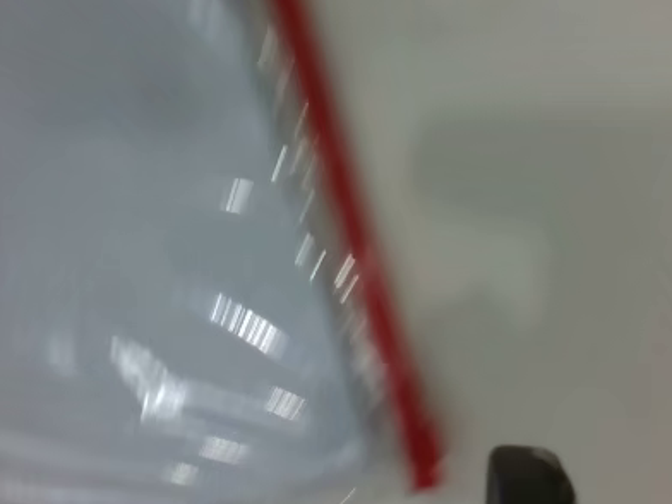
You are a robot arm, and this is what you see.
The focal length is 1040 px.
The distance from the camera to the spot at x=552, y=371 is thirty centimetres.
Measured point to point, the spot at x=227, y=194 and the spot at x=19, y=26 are seven centimetres apart.
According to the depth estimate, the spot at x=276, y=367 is thirty centimetres from the camera.
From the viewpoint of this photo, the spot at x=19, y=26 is twenty-nine centimetres away.
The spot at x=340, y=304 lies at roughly thirty centimetres from the camera.
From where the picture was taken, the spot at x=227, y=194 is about twenty-nine centimetres away.
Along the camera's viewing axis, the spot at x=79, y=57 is twenty-nine centimetres out.
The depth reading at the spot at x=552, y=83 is twenty-nine centimetres.
